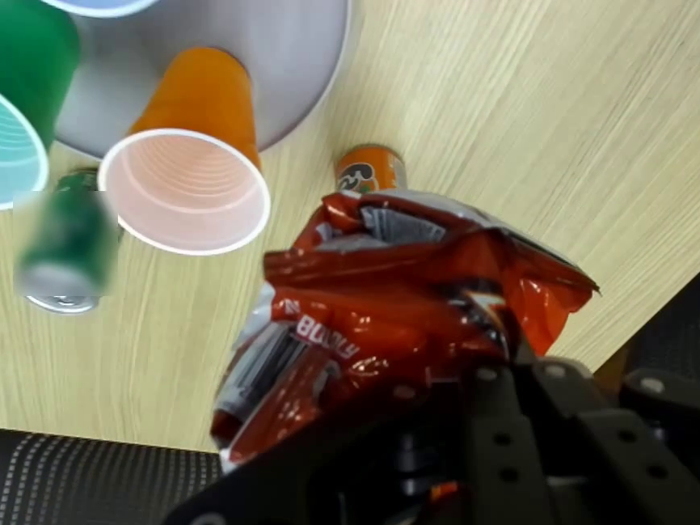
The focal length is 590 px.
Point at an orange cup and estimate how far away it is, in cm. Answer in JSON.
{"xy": [182, 183], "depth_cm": 36.8}
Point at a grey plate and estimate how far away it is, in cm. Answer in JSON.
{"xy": [282, 37], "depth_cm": 39.4}
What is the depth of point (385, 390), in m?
0.119
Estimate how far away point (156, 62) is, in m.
0.406
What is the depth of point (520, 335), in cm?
14.7
